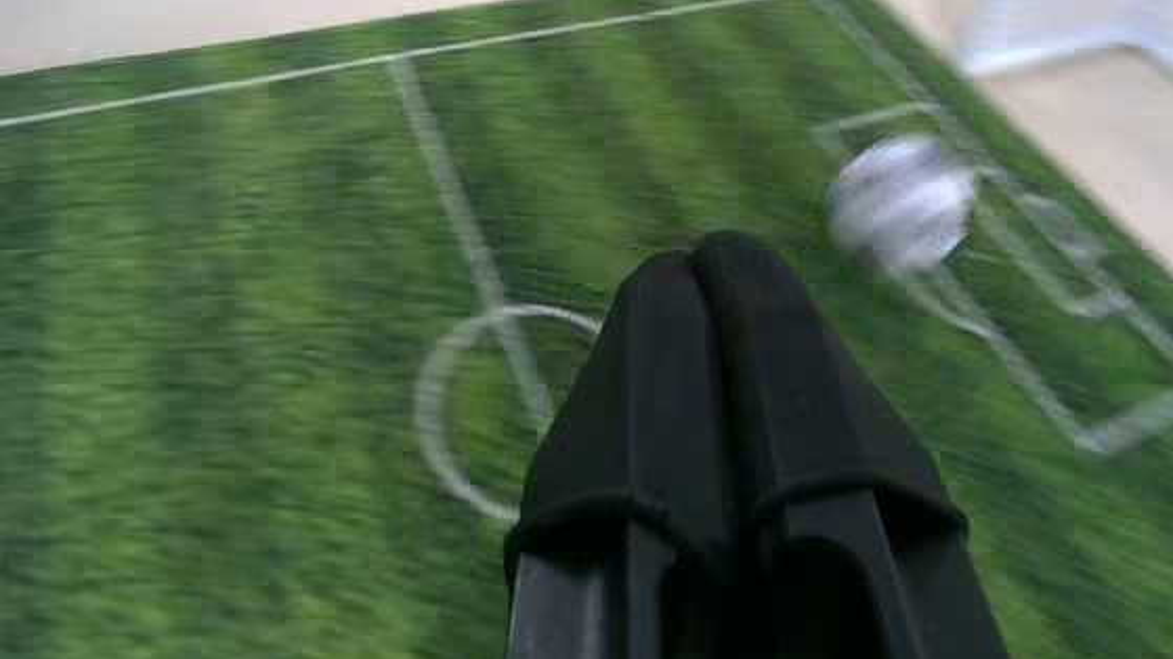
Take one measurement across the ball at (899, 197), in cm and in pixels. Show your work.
Actual size ≈ 2.5 cm
Edges: (858, 156), (954, 252)
Apparent size = sqrt((954 - 858)^2 + (252 - 156)^2) = 136 px
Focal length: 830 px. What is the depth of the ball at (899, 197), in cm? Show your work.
Distance from the camera = focal length * actual size / apparent size = 830 * 2.5 / 136 = 15.3 cm
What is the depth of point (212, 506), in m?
0.111
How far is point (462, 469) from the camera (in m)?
0.118
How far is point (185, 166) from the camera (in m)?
0.151
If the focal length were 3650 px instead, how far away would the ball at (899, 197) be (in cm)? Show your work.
Distance from the camera = focal length * actual size / apparent size = 3650 * 2.5 / 136 = 67.1 cm
